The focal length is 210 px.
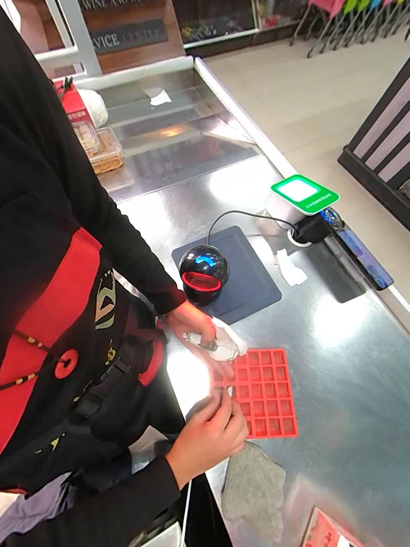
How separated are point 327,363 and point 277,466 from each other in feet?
0.704

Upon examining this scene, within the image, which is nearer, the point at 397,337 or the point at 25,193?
the point at 25,193

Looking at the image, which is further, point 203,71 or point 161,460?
point 203,71

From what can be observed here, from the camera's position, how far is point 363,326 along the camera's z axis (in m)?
0.484

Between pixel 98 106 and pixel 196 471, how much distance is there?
1068mm

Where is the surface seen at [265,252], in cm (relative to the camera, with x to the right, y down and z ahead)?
(15.9, -5.6, 55.2)

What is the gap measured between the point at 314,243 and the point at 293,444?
0.447 m

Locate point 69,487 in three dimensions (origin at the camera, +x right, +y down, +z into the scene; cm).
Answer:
(-28.1, 44.1, 43.2)

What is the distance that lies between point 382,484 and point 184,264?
0.532m

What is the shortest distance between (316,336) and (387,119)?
157.3 centimetres

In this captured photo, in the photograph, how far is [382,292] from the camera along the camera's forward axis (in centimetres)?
49.2

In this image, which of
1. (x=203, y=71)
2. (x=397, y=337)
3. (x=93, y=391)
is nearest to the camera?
(x=93, y=391)

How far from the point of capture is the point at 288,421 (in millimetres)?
385

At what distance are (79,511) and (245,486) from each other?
248mm

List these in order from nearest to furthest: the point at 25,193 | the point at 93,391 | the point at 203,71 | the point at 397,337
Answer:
the point at 25,193 < the point at 93,391 < the point at 397,337 < the point at 203,71

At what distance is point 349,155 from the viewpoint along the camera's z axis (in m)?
1.662

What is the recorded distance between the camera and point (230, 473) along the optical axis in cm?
36.2

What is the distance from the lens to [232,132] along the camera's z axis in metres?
0.807

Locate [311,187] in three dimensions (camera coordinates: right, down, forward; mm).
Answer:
(270, -220, 533)

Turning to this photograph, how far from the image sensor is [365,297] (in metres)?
0.504

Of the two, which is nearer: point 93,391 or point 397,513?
point 93,391

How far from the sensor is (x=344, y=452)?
0.388 meters

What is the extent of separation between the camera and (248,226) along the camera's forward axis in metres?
0.580
